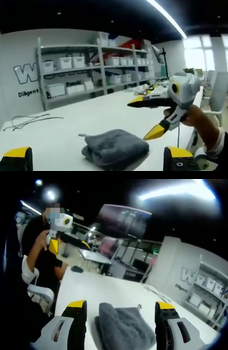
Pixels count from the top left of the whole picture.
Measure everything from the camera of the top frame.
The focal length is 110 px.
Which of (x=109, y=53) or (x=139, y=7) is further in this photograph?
(x=109, y=53)

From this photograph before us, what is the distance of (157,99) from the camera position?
1.012ft

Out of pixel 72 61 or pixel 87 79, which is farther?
pixel 87 79

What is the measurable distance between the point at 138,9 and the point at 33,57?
10.386 ft

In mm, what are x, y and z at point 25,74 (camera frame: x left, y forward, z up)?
(2048, 2108, 321)

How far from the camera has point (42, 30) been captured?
7.846 ft

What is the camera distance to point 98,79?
3.555 metres

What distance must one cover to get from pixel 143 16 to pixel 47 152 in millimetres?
4066

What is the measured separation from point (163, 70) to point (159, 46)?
4794mm

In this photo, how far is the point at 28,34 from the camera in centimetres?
213.4

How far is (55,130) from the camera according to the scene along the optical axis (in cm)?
57.8

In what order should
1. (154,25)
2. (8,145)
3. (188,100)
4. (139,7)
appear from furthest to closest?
1. (154,25)
2. (139,7)
3. (8,145)
4. (188,100)

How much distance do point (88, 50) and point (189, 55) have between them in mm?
5002

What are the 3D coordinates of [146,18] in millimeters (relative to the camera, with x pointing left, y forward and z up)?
(-1192, 3348, 2297)

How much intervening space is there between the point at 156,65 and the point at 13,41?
6.080 meters

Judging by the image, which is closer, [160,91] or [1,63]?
[160,91]

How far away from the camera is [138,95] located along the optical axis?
133.9 centimetres

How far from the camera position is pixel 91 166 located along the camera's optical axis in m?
0.300

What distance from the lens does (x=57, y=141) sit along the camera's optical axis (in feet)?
1.470

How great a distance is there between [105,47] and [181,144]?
10.045ft

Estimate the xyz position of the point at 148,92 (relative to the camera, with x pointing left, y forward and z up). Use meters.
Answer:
(-0.393, 1.261, -0.078)

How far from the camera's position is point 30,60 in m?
2.200

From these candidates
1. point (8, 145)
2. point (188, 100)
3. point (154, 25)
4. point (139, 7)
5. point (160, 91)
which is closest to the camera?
point (188, 100)
